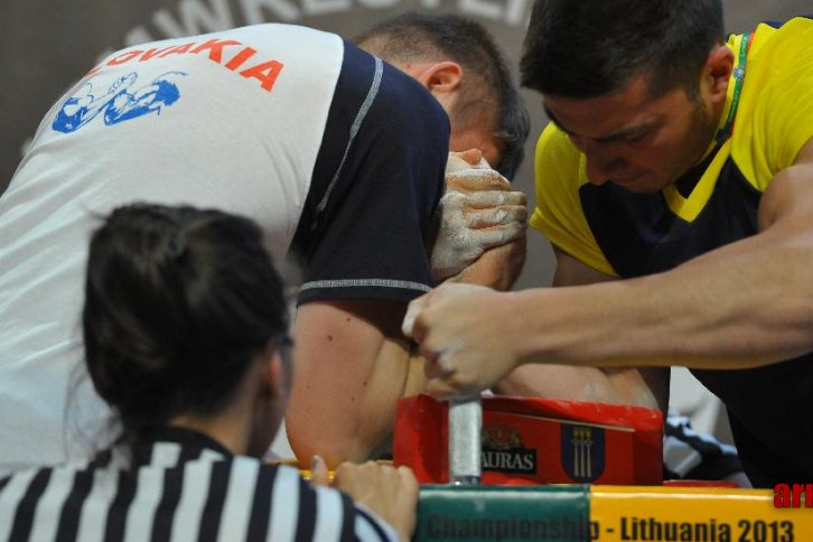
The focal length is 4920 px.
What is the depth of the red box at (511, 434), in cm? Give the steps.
Edge pixels: (392, 439), (662, 441)
True size: about 20.7 cm
Size in pixels = sqrt((662 - 392)^2 + (441 - 439)^2) = 270 px
Distance = focal length * true size / size in pixels = 4920 * 20.7 / 270 = 377.2 cm
